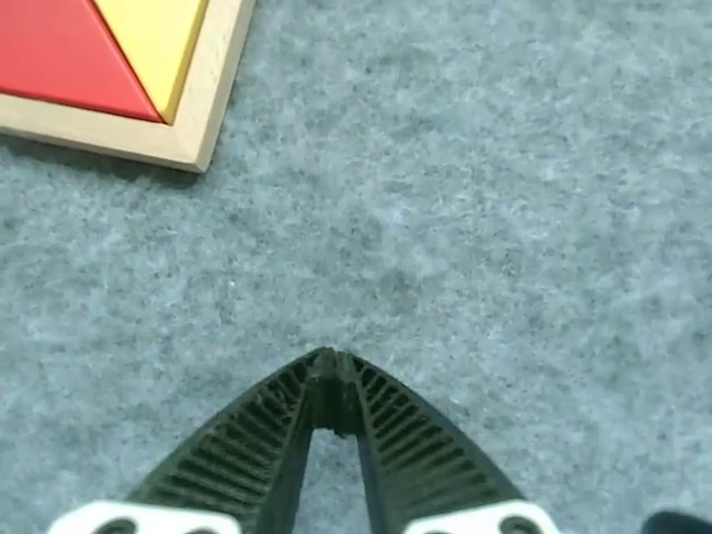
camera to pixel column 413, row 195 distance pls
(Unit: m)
0.141 m.
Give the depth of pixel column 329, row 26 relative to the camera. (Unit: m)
0.151 m.
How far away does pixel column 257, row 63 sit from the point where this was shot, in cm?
15.0 cm.
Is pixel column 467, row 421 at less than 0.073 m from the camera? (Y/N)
N.
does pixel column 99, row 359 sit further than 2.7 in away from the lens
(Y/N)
Y.
